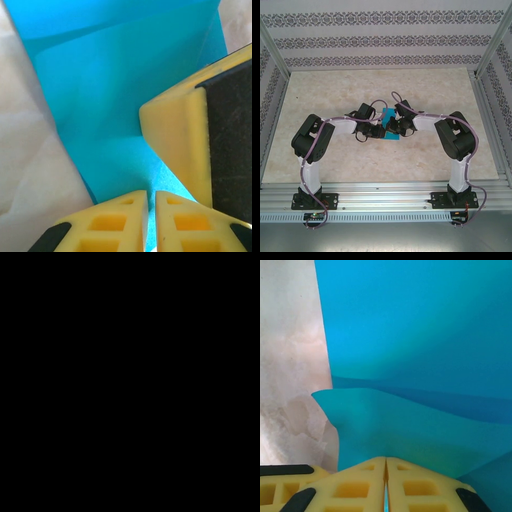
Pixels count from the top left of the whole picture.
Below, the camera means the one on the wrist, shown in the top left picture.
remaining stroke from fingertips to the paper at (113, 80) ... 0.01 metres
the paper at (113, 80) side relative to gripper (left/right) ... Left
